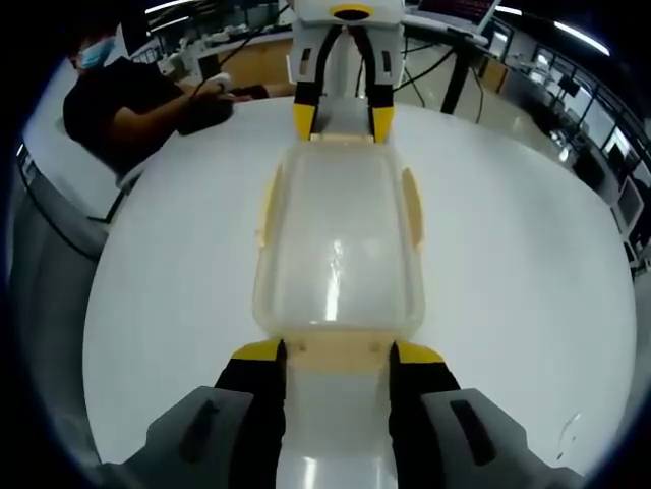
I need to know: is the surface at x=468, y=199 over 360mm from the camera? No.
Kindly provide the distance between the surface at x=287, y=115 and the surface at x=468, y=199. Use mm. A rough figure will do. 234
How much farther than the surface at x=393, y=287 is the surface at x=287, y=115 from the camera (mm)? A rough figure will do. 105
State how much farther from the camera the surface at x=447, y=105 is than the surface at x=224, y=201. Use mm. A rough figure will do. 237
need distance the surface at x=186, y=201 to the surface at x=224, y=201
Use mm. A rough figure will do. 48
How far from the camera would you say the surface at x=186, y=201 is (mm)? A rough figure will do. 173
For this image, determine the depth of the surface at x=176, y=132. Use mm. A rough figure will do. 244
